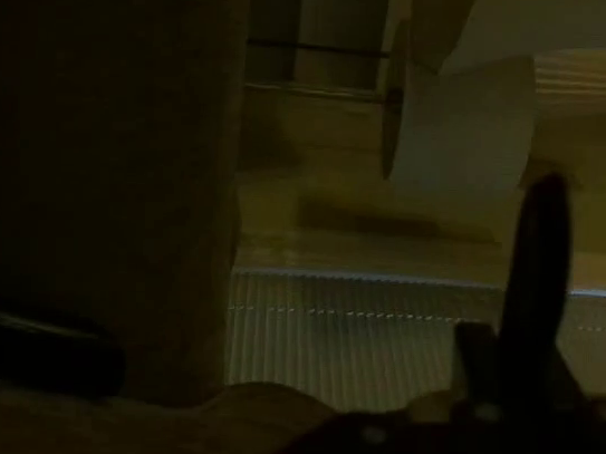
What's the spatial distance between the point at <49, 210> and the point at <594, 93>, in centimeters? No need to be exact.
143 centimeters
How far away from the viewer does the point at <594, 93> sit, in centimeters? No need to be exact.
166 centimeters
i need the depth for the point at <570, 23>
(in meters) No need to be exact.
1.15 meters
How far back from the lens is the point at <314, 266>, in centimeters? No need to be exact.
151 centimeters
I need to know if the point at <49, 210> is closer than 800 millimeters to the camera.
yep
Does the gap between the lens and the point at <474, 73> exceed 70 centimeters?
yep
